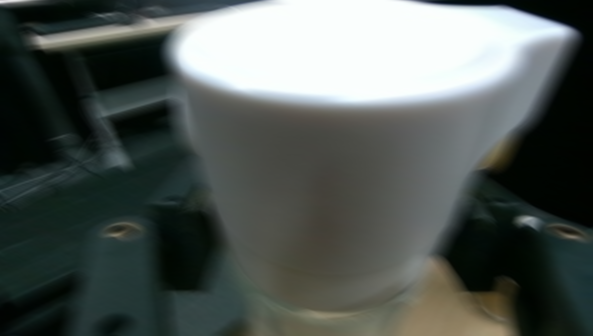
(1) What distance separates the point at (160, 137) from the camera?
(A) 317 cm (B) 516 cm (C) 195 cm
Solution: (C)
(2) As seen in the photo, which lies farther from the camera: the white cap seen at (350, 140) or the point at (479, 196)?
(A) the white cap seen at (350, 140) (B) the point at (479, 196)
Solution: (B)
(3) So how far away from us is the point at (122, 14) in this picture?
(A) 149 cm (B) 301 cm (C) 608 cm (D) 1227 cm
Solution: (A)
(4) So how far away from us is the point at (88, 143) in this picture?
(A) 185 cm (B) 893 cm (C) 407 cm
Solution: (A)
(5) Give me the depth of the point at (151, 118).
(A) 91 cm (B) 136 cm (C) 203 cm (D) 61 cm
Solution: (C)
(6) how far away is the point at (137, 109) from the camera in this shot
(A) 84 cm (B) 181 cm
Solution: (B)
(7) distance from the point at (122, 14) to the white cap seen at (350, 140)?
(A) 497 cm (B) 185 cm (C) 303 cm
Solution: (B)
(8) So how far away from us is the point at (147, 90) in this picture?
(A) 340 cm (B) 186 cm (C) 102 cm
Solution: (B)
